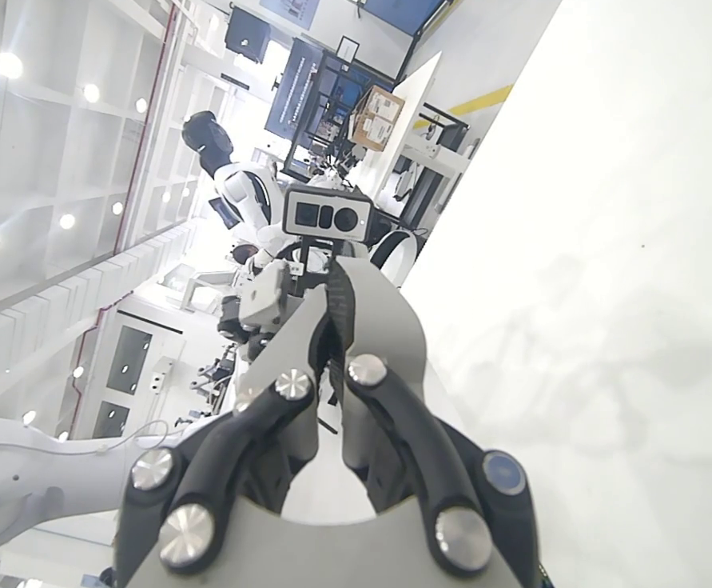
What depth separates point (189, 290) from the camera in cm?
508.0

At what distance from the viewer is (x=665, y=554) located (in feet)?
0.57

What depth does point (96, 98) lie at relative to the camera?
3.89 metres

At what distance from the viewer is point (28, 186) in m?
3.52

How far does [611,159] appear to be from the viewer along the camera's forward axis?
27.2 cm

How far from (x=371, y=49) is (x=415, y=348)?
477.7 centimetres

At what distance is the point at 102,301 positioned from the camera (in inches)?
178.66

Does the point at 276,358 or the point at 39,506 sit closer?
the point at 276,358

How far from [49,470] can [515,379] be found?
0.51 metres

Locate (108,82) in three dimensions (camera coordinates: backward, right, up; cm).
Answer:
(-397.2, -280.6, 241.4)

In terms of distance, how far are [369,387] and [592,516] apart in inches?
8.36

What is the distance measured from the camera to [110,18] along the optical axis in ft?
12.19

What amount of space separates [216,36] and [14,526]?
5419mm

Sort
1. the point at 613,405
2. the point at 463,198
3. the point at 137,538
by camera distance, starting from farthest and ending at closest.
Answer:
1. the point at 463,198
2. the point at 613,405
3. the point at 137,538

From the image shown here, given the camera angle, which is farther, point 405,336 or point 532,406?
point 532,406

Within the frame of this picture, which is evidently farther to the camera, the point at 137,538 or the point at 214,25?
the point at 214,25

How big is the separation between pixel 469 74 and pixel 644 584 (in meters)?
2.98

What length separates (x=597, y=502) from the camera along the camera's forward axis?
0.21 metres

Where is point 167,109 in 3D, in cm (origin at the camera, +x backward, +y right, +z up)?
(-449.9, -242.0, 238.5)

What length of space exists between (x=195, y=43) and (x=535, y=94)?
5338 mm

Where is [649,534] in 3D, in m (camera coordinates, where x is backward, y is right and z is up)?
(-0.182, 0.148, -0.120)

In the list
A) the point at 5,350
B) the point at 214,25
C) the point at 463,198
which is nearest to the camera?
the point at 463,198

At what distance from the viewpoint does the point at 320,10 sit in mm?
3651
